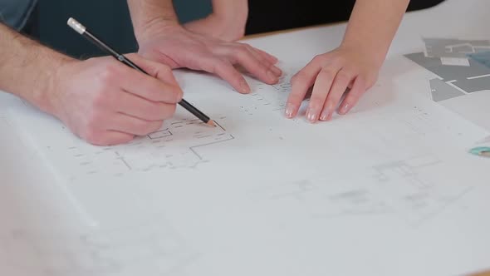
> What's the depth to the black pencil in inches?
About 39.4 inches from the camera.
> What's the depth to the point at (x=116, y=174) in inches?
About 37.6 inches from the camera.
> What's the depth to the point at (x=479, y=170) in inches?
About 38.9 inches from the camera.
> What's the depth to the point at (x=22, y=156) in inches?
About 38.7 inches from the camera.
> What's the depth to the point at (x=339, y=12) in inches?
About 56.6 inches from the camera.
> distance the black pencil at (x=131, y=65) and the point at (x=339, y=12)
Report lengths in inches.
Just about 19.9 inches.
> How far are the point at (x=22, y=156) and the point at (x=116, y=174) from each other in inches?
I'd say 3.8 inches.
